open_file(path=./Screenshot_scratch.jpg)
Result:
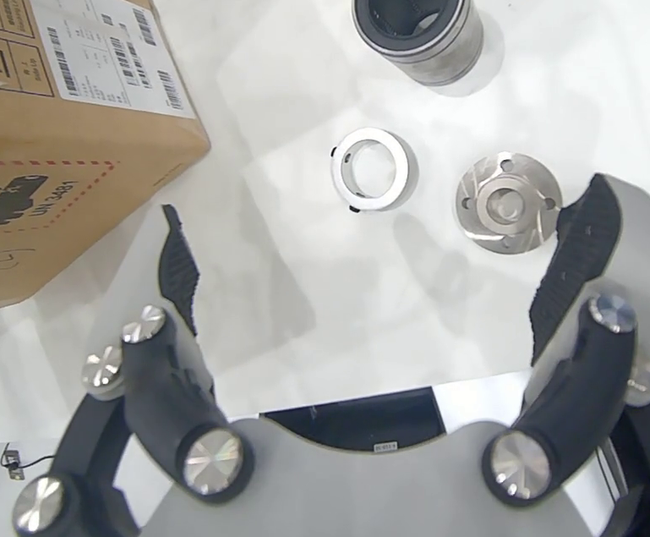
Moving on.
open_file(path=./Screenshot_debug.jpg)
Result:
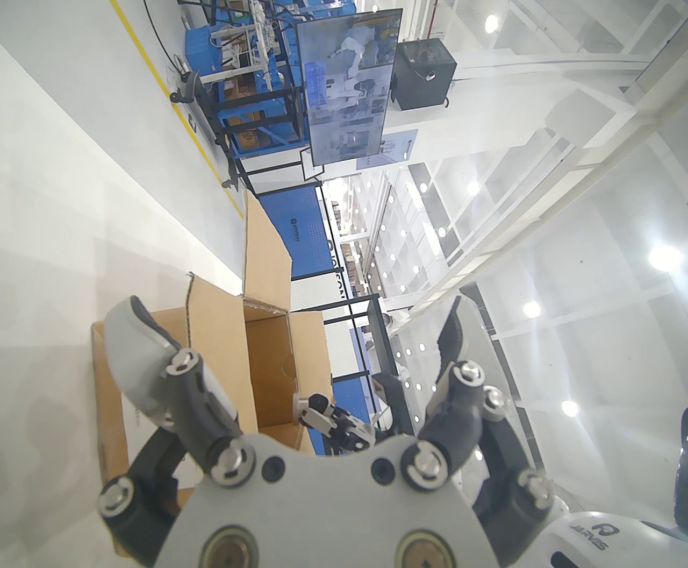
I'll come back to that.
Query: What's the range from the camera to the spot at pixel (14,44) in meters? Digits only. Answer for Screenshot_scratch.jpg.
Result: 0.207
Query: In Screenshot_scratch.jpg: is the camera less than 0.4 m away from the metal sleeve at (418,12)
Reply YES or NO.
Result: YES.
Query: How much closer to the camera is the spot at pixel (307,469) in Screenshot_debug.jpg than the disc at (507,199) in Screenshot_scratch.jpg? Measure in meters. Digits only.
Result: 0.151
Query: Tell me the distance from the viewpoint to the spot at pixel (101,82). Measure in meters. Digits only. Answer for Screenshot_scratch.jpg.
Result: 0.242
